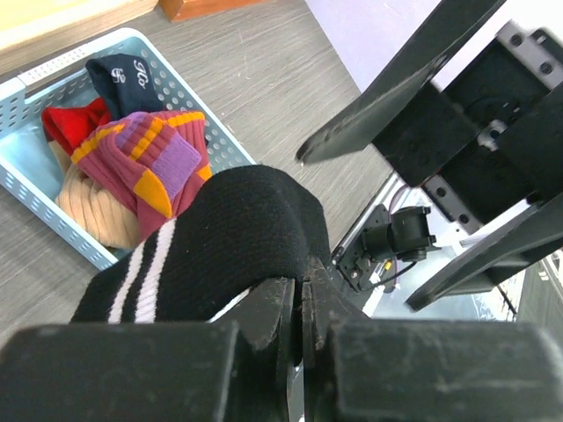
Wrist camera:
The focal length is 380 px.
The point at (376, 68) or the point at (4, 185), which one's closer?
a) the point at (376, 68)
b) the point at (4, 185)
b
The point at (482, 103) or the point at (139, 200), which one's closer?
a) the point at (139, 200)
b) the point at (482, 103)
b
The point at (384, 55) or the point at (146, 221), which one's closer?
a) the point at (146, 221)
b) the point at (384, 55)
a
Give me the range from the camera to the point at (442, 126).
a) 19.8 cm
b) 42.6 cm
a
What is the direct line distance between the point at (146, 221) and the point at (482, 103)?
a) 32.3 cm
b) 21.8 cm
a
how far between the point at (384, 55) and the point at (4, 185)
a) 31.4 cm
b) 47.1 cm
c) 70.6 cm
c
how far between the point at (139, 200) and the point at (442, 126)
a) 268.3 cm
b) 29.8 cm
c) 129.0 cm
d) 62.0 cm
b
